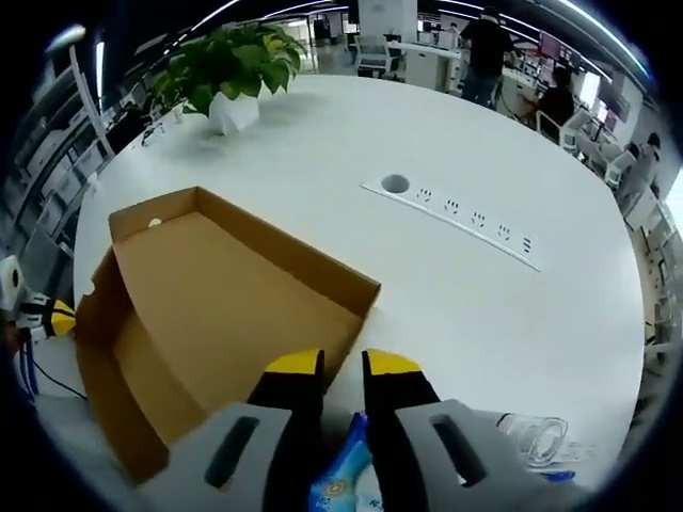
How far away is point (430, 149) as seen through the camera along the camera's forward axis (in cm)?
35.8

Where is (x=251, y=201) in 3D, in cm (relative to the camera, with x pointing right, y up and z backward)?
(-13.6, 7.7, -31.2)

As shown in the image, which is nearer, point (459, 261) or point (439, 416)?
point (439, 416)

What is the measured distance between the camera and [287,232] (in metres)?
0.273

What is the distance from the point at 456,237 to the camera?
0.824 ft

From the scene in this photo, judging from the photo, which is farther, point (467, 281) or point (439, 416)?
point (467, 281)

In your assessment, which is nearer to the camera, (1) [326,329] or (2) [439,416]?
(2) [439,416]

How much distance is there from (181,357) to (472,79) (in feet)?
9.114

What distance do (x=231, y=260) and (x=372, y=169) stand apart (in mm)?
243

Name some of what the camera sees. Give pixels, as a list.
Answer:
- potted plant [226, 70]
- blue pack [347, 484]

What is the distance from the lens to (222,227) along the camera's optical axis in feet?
0.855

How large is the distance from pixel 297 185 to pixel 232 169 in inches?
6.34

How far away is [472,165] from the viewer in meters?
0.331

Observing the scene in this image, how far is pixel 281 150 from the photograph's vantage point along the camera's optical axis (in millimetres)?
385

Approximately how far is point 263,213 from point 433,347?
10.46 inches

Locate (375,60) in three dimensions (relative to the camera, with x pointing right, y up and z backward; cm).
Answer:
(43.0, 251.9, -212.2)

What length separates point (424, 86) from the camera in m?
2.111

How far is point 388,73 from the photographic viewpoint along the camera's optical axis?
2.261m
